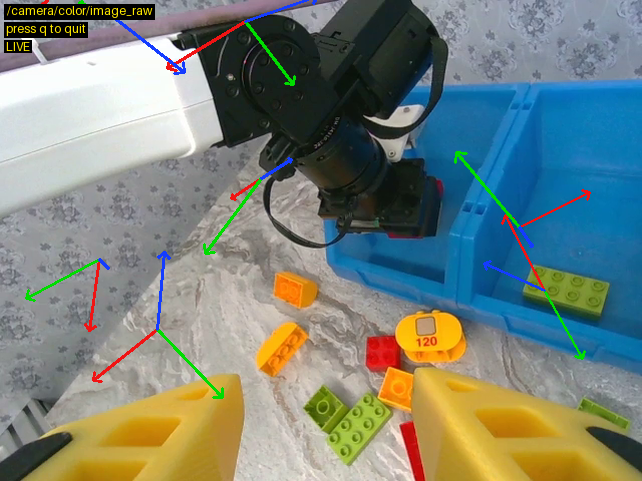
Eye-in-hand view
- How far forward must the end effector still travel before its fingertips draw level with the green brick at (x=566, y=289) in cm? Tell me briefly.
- Estimated 23.2 cm.
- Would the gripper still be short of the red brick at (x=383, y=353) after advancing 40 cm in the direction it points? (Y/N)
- N
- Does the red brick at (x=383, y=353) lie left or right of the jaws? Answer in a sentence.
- I'm going with right.
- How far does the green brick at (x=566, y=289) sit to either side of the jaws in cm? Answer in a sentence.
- My estimate is 22.3 cm right.
